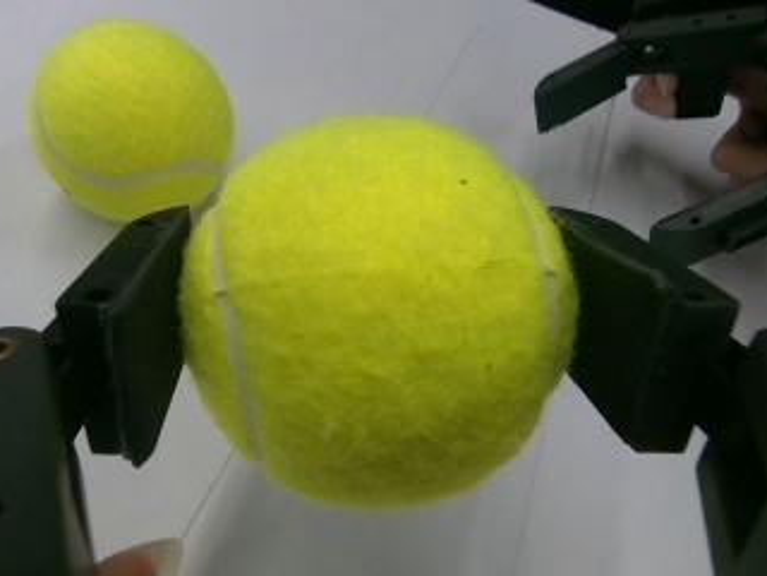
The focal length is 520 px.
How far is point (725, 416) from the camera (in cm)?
7.4
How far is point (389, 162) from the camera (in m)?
0.08
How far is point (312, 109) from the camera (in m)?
0.26
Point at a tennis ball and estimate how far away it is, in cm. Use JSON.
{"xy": [377, 298], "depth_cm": 7.5}
